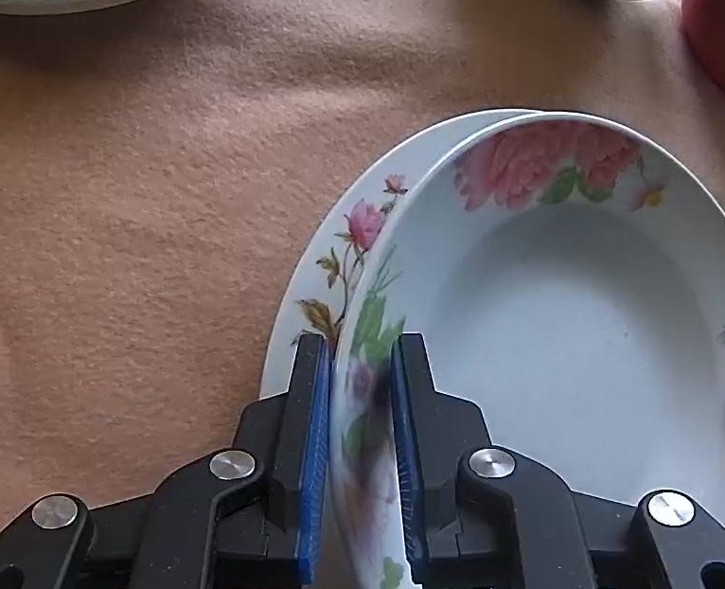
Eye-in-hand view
[request] Point column 618, row 53 vs point column 227, row 375, which is nearer the lens?
[reply] Point column 227, row 375
[request] Work out how far point column 609, row 270 is from the camera's viewpoint.
[reply] Approx. 18.4 cm
[request] Who's farther from the camera here, point column 142, row 318 or point column 345, row 411?
[reply] Point column 142, row 318
[request] I'd like the distance from the camera to point column 364, row 312.
[reply] Approx. 12.4 cm
[request] Work out how far point column 672, row 257 is from the camera's viewpoint.
[reply] Approx. 18.8 cm
